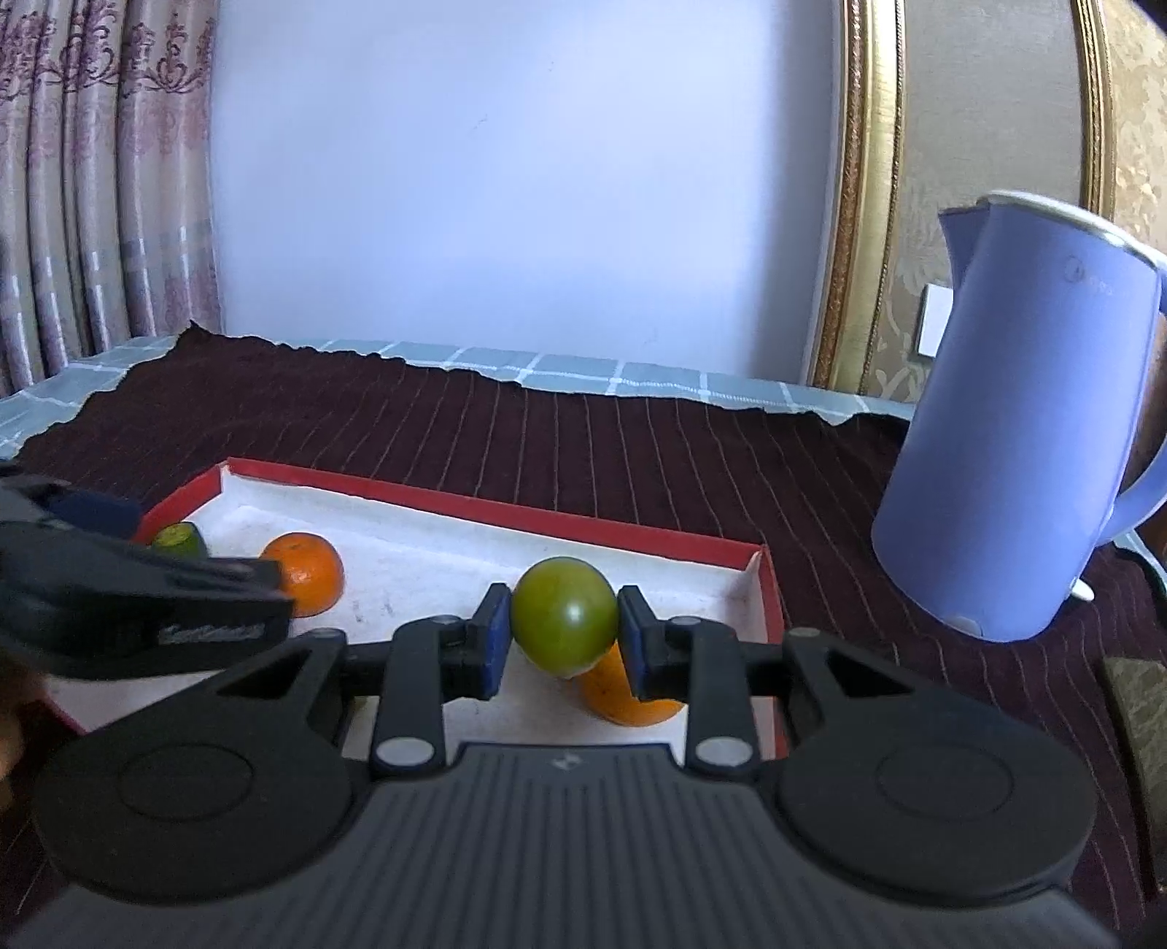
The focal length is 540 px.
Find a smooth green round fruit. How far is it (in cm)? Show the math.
Location: (565, 617)
Endpoints: (523, 574), (603, 654)
Size in the image = √((603 - 523)² + (654 - 574)²) = 113 px
Physical size ≈ 2.8 cm
Depth = focal length · physical size / size in the image = 540 · 2.8 / 113 = 13.4 cm
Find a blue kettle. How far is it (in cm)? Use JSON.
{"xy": [998, 502], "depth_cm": 20.8}
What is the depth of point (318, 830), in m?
0.041
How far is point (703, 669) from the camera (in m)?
0.077
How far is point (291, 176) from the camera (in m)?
0.850
